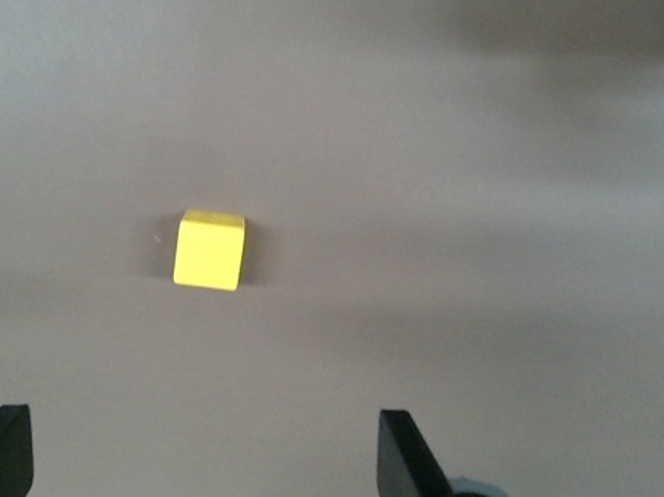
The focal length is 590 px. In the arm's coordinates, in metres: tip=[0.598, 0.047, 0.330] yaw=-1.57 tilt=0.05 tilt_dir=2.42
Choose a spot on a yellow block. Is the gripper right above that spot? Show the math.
Yellow block: pixel (209, 237)
Where the gripper would land: (243, 230)
Error right in the image ≈ -0.025 m
Error up in the image ≈ -0.003 m
Image right, in the arm's axes = (cos(yaw), sin(yaw)) = (cos(-1.57), sin(-1.57)) = (0.001, -1.000)
Image up, in the arm's axes = (-sin(yaw), cos(yaw)) = (1.000, 0.001)
Move = error right × image right + error up × image up = -0.025 × (0.001, -1.000) + (-0.003) × (1.000, 0.001) = (-0.003, 0.025) m
New position = tip + move = (0.598, 0.047) + (-0.003, 0.025) = (0.595, 0.072) m
Length of the move = √((-0.003)² + 0.025²) = 0.025 m
Lined up (within 0.02 m)? 0.025 ≥ 0.02, so no
